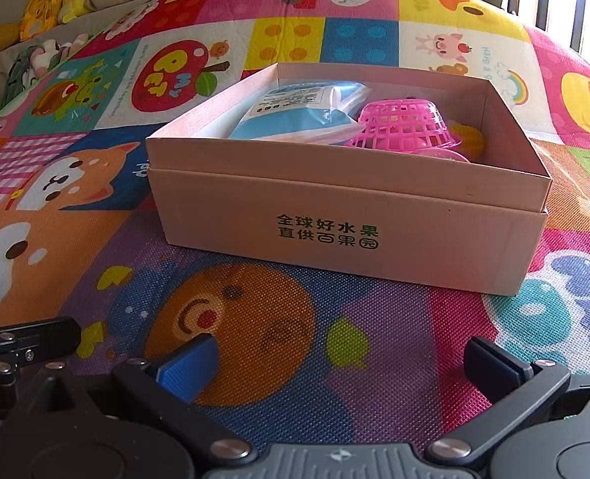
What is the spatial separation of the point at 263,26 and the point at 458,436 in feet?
1.753

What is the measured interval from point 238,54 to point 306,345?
0.429 m

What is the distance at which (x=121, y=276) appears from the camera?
0.658ft

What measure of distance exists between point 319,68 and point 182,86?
22.9 cm

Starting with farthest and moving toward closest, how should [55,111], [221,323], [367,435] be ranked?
[55,111] > [221,323] > [367,435]

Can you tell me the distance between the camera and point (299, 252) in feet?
0.623

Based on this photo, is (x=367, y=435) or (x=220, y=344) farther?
(x=220, y=344)

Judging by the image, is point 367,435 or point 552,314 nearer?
point 367,435

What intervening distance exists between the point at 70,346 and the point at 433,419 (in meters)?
0.166

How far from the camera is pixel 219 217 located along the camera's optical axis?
19.3 cm

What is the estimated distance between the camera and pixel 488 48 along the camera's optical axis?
409 millimetres

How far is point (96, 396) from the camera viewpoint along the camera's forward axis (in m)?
0.079

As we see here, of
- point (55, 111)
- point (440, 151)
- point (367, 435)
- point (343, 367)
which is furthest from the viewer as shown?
point (55, 111)

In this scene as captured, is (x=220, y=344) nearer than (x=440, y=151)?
Yes

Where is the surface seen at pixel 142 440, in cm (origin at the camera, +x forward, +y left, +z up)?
(5.6, 2.8, -3.5)

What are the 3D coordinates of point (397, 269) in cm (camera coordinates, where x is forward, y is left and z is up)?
(17.7, -5.0, -1.5)

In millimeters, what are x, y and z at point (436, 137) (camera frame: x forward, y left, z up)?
(211, -85, 63)

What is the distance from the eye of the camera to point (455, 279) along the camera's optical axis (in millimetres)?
170

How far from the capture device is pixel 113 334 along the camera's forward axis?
0.547ft

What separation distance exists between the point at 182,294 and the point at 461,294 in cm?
14.2

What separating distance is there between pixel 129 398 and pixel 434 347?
0.125 meters

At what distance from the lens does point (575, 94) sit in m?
0.380

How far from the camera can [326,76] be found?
0.314 meters
